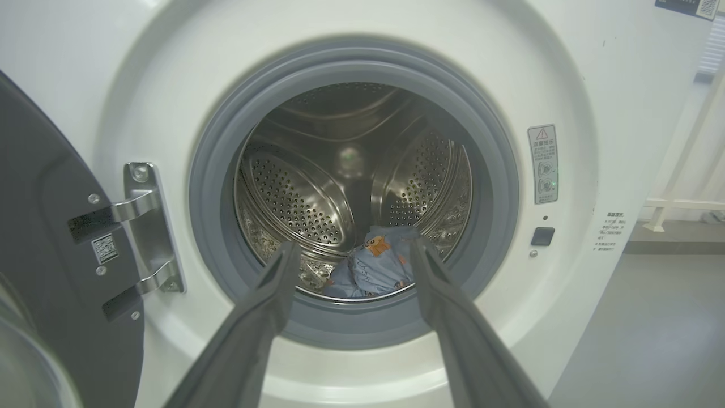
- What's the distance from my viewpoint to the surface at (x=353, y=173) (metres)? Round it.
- That's 0.54 m.
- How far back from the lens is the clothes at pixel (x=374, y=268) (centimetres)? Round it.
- 44 cm from the camera.
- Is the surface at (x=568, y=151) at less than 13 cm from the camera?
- No.
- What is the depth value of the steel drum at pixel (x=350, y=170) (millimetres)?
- It's roughly 539 mm from the lens.
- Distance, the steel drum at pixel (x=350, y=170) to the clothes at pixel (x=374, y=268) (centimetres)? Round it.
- Straight line: 19 cm.
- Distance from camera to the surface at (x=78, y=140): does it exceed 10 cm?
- Yes.
